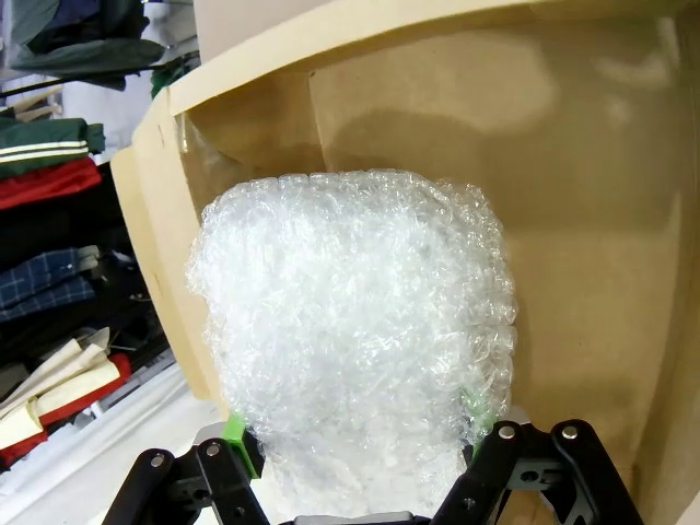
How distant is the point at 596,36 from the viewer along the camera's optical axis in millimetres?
114

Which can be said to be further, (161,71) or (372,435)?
(161,71)

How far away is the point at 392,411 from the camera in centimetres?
10.6

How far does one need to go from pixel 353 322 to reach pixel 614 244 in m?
0.12

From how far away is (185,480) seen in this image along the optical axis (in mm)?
90

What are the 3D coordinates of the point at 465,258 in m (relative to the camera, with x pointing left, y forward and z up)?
(-0.030, 0.102, 0.003)

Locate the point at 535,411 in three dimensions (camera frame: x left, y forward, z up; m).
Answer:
(-0.102, 0.198, -0.080)

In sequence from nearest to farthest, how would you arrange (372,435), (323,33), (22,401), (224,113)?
(323,33)
(372,435)
(224,113)
(22,401)

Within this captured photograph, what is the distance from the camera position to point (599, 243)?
0.15 m

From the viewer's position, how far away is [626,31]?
106 millimetres

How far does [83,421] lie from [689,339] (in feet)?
6.03

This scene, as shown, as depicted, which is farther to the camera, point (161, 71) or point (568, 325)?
point (161, 71)

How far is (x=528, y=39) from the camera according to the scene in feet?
0.42

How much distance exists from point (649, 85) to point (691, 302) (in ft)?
0.31

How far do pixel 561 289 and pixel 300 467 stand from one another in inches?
5.31

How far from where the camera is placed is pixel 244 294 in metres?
0.10

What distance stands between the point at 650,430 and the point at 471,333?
159 millimetres

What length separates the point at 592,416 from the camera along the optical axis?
179 mm

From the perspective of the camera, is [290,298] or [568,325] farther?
[568,325]

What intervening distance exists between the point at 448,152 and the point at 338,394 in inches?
4.64

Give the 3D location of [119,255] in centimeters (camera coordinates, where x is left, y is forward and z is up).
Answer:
(148.6, 222.1, 8.7)

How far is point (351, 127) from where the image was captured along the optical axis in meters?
0.19

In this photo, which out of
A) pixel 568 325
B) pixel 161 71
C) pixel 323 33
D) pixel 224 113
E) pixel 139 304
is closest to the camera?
pixel 323 33
